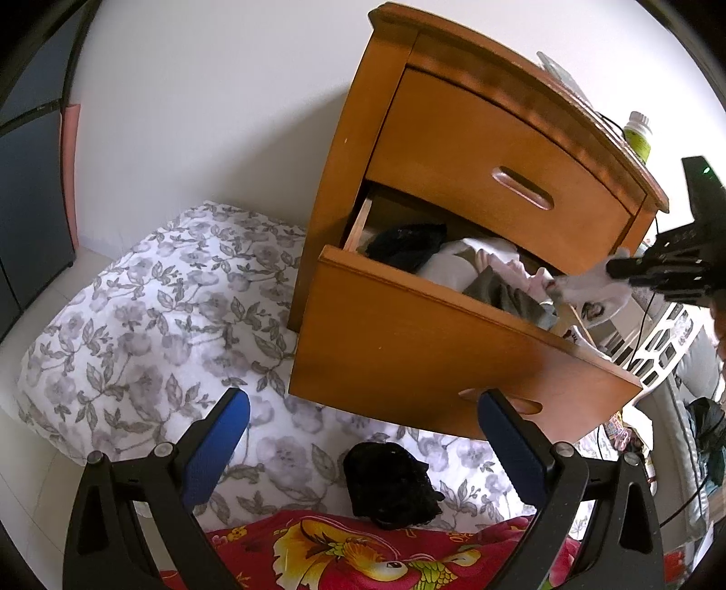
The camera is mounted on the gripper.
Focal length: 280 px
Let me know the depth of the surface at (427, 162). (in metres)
0.28 metres
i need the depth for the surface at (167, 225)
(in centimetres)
55 centimetres
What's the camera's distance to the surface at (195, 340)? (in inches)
15 inches
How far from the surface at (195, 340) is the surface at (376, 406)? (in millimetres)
306 millimetres
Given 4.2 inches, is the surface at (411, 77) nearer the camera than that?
nope
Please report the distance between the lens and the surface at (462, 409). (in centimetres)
23 centimetres
